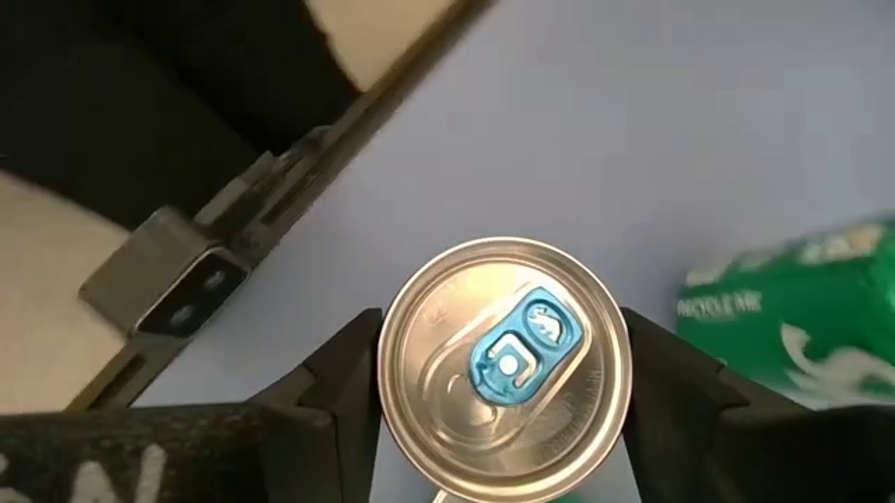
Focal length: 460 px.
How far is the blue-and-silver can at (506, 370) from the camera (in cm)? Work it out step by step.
Real size ≈ 4.7 cm
Edges: (378, 370), (629, 370)
Size in pixels = 629 − 378 = 251 px
Distance = focal length × real size ÷ size in pixels = 460 × 4.7 ÷ 251 = 8.6 cm
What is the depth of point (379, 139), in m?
0.236
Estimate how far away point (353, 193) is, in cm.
22.8
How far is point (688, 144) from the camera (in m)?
0.257
